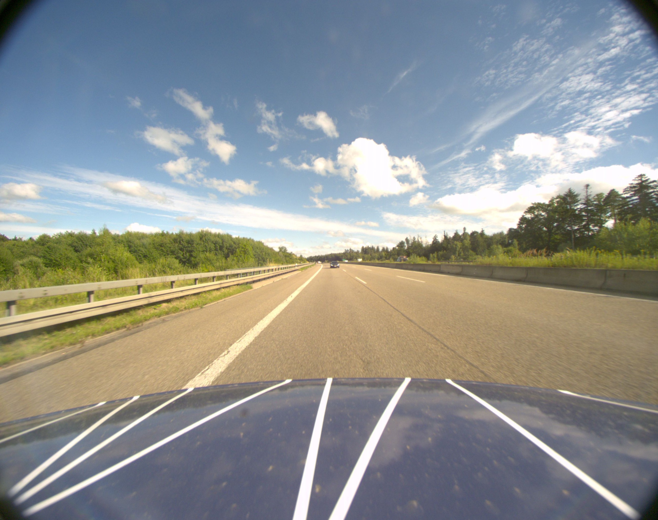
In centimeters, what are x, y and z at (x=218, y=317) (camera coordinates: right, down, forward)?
(-357, 173, 735)

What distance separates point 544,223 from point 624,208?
20293 mm

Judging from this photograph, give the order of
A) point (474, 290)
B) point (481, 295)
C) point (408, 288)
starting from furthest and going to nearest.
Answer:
1. point (408, 288)
2. point (474, 290)
3. point (481, 295)

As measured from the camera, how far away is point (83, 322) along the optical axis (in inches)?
195

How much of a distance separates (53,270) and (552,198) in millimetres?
133208

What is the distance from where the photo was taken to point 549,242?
75.9m

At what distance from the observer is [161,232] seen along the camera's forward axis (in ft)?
262

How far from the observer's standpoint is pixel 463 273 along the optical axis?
1848 centimetres

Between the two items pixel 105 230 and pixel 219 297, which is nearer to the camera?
pixel 219 297

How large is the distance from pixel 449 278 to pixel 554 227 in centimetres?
7926

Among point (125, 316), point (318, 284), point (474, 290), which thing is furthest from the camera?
point (318, 284)

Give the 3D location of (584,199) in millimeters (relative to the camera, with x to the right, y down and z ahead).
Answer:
(73133, -18024, 66554)

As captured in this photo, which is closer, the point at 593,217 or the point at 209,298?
the point at 209,298

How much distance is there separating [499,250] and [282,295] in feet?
181

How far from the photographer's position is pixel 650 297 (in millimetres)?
7605

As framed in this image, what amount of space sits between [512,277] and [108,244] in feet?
173

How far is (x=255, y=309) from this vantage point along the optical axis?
8170mm

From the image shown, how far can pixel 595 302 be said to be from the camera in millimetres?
7461

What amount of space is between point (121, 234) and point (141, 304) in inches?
3427

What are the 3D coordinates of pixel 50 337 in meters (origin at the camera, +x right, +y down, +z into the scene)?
(-5.83, 1.56, 4.82)

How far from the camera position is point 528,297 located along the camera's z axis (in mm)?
8644

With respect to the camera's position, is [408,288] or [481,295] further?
[408,288]

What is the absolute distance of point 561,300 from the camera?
7913 mm
